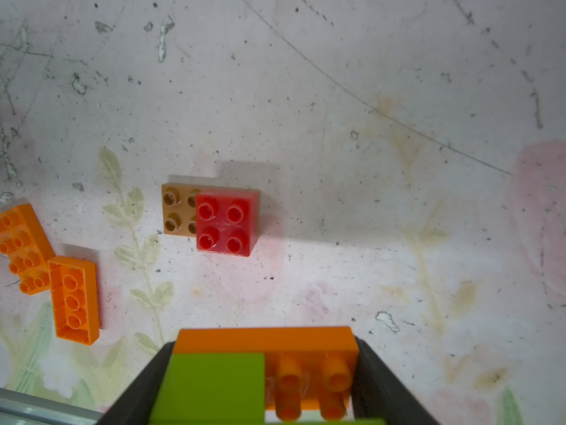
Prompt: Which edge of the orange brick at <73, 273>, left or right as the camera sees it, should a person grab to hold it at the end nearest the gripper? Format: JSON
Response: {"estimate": "right"}

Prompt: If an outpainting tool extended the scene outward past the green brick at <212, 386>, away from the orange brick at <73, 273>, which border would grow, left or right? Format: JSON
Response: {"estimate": "right"}

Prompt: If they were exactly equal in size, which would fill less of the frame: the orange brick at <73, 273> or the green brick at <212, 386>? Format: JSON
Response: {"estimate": "the orange brick"}

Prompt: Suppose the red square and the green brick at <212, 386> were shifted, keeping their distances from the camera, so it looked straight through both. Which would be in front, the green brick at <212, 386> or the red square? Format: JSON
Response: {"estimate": "the green brick"}

